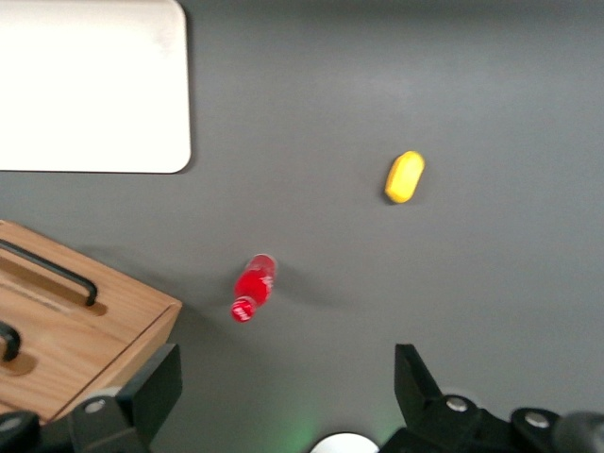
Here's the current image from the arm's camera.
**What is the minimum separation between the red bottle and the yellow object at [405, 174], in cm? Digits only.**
21

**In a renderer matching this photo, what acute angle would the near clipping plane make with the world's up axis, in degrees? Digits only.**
79

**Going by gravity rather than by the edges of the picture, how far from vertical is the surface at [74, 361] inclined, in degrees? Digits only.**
0

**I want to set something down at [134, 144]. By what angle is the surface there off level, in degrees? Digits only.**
1

